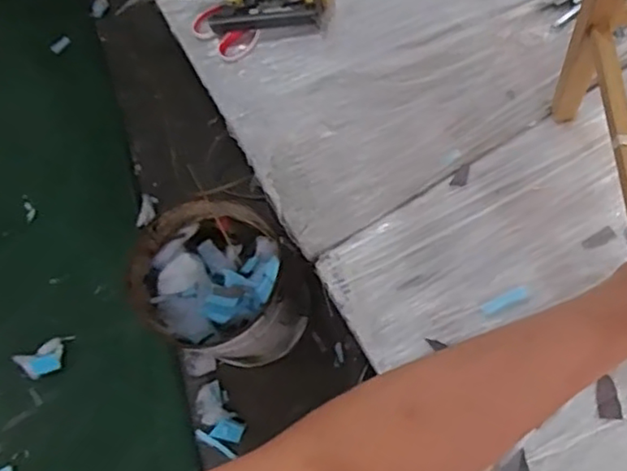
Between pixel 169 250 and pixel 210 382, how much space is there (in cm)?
36.7

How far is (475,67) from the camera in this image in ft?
3.01

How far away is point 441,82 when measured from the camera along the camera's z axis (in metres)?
0.93

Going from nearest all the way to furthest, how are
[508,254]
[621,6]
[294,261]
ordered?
[621,6] < [508,254] < [294,261]

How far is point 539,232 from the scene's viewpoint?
834 mm

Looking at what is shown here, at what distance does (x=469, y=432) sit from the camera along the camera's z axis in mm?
341

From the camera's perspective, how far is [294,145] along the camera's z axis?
950 mm

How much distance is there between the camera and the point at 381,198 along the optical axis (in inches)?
35.42

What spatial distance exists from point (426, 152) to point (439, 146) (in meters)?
0.02

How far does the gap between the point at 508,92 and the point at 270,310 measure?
23.38 inches

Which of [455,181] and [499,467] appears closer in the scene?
[499,467]

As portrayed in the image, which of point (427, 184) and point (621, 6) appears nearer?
point (621, 6)

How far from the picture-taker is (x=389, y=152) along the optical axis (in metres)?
0.92

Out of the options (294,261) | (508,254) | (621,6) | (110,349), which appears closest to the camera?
(621,6)

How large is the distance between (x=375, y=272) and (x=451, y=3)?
1.534 feet

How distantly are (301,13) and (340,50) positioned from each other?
0.10 metres

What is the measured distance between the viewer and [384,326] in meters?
0.84

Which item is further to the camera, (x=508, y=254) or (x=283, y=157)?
(x=283, y=157)

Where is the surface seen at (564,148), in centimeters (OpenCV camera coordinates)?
(37.0, -12.8, 85.7)

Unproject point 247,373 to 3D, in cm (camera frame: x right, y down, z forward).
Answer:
(-14.1, 31.4, 149.4)

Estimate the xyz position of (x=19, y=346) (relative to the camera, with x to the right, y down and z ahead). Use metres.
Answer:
(-0.676, 0.255, 1.626)

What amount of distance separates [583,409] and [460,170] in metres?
0.37

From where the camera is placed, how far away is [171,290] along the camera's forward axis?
1249 millimetres
